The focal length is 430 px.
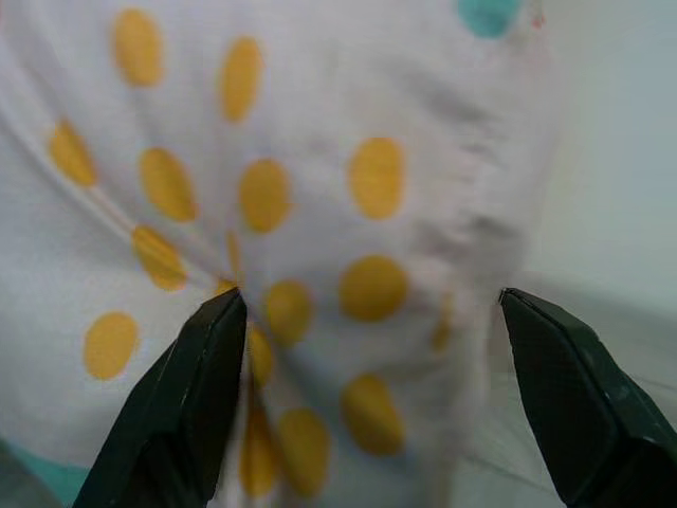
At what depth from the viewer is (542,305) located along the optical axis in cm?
9.2

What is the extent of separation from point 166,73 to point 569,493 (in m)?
0.111

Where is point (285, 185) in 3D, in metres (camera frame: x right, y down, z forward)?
(-0.010, -0.012, 0.080)

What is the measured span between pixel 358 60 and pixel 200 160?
0.038 meters

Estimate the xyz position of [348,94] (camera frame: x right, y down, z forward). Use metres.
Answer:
(0.002, -0.028, 0.079)

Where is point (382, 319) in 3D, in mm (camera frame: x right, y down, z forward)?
(8, 13, 82)

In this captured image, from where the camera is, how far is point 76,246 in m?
0.102

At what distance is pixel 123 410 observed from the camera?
0.231 ft

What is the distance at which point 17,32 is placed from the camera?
93mm

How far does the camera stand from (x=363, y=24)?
7.9 centimetres

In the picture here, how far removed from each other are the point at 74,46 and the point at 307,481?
0.331ft

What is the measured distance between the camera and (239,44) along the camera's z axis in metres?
0.079

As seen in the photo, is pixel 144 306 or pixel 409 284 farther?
pixel 144 306

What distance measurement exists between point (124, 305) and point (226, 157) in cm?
4.6

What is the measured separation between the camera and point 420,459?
85mm

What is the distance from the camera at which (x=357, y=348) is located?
0.083 m

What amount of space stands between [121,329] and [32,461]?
38 millimetres

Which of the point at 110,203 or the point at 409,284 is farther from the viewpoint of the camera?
the point at 110,203

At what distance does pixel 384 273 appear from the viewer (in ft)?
0.261

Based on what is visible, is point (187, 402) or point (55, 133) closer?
point (187, 402)

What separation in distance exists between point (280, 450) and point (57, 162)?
0.265 feet
